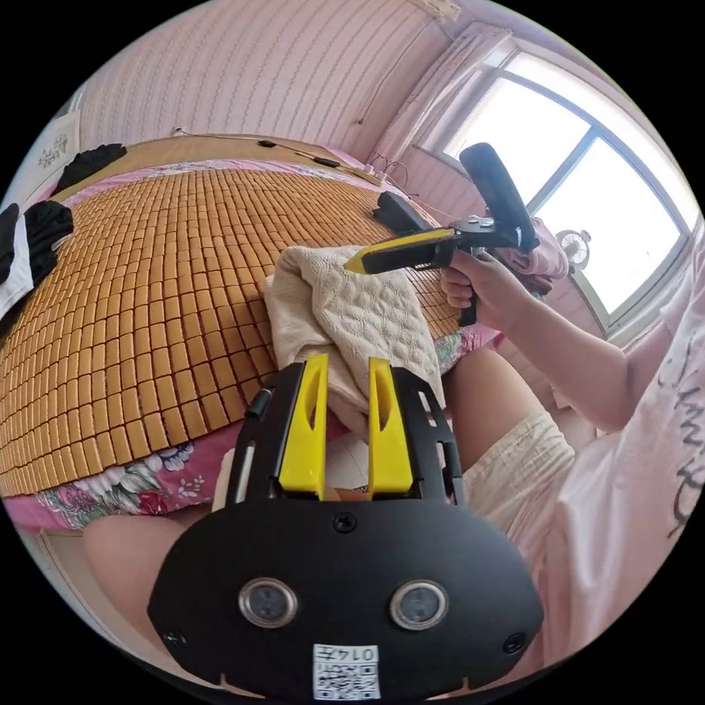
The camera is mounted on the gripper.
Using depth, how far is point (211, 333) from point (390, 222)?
Just about 27.8 in.

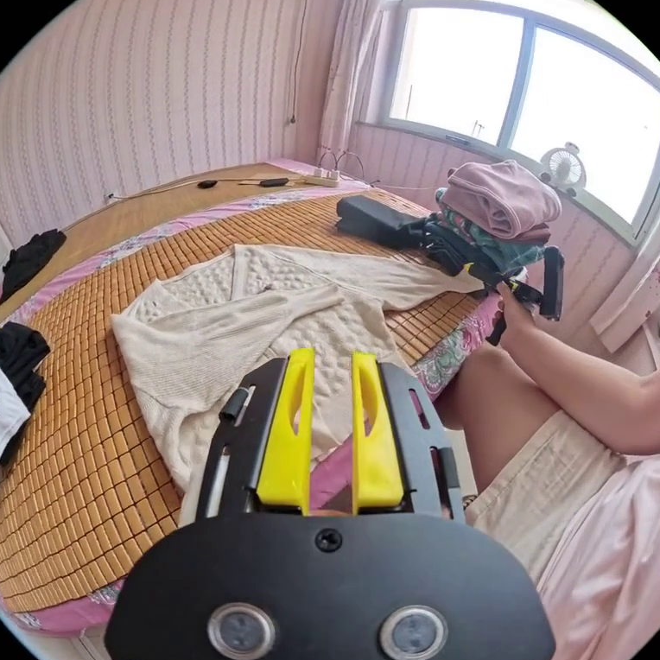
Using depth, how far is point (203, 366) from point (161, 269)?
Just about 17.2 in.

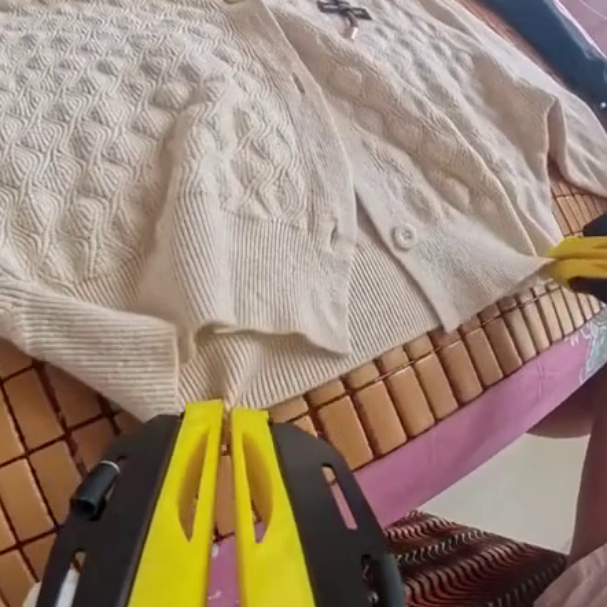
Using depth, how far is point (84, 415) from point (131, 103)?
Just about 7.5 in.

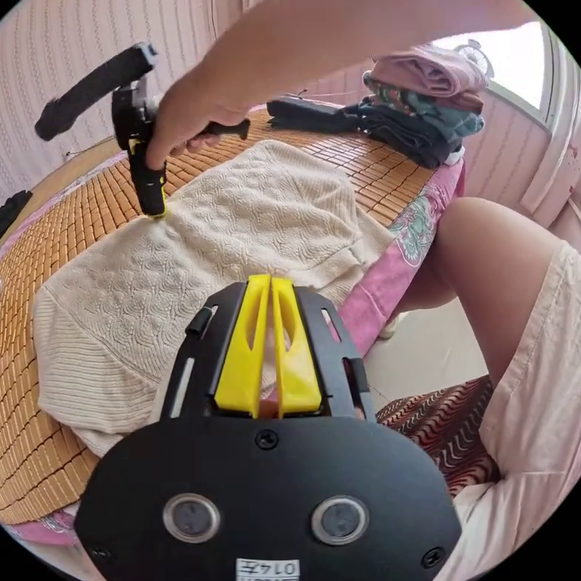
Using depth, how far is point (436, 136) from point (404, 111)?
Just about 4.4 in.

